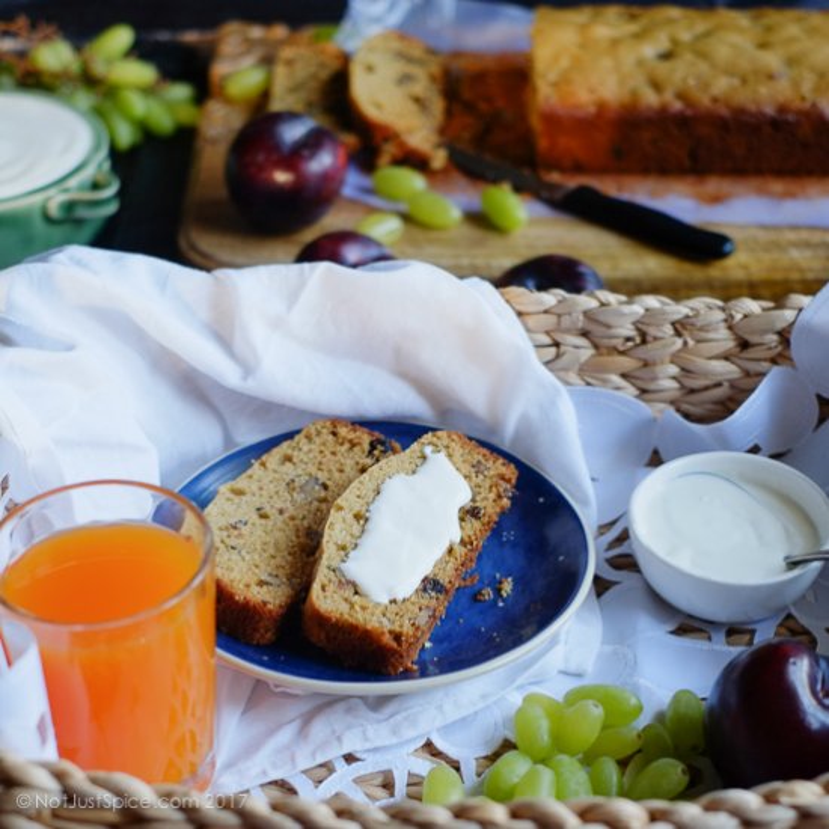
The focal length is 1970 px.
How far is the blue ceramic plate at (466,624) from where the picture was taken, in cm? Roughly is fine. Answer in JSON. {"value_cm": 85}
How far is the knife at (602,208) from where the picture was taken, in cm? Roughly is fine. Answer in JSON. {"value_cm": 121}
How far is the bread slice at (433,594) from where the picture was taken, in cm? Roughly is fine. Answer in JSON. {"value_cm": 83}
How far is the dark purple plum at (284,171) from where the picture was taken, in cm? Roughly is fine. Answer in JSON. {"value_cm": 116}
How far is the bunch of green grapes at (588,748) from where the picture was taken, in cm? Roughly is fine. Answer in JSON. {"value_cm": 80}
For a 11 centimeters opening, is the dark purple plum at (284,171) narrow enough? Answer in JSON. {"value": true}
